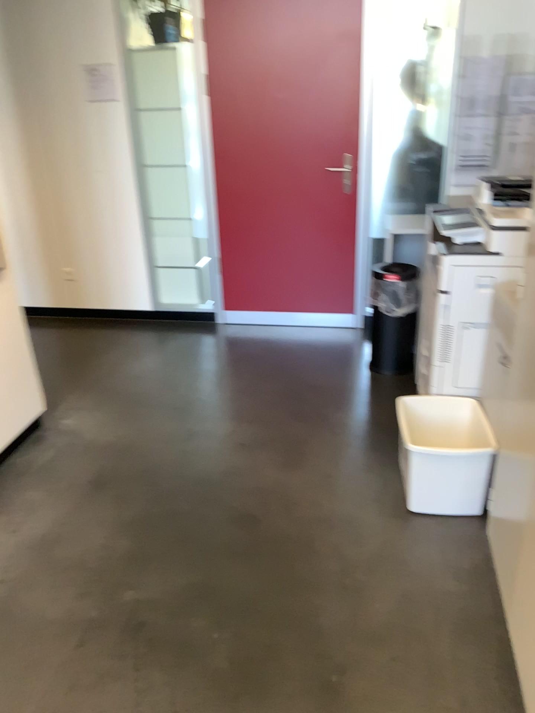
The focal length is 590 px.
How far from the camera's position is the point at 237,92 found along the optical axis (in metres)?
3.70

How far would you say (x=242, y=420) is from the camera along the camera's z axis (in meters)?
3.04

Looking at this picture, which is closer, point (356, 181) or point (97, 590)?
point (97, 590)

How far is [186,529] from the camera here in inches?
90.0

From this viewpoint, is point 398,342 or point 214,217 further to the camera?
point 214,217

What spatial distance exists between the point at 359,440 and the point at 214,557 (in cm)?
99

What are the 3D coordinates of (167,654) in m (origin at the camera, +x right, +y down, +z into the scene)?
(-0.29, 0.91, 1.76)

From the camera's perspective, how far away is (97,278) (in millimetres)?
4395

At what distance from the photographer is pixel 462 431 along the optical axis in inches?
97.6

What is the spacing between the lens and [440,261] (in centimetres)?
242

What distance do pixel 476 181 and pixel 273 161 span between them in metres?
1.26

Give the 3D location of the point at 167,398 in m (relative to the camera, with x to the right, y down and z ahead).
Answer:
(-0.55, 0.27, 3.28)

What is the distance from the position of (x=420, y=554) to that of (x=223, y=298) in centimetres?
256

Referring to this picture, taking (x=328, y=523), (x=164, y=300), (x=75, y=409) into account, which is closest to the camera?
(x=328, y=523)

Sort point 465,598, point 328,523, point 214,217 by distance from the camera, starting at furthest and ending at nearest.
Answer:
point 214,217, point 328,523, point 465,598

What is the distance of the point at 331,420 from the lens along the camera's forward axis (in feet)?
9.90

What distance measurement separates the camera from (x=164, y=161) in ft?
13.2

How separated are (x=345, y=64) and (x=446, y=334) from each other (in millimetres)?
1938

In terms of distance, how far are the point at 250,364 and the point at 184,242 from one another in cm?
116

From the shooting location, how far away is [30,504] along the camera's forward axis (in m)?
2.46

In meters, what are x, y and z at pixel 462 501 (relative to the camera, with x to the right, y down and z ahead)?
(0.75, 0.58, 2.25)

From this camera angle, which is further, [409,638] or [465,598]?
[465,598]

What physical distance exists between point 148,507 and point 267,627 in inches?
30.8
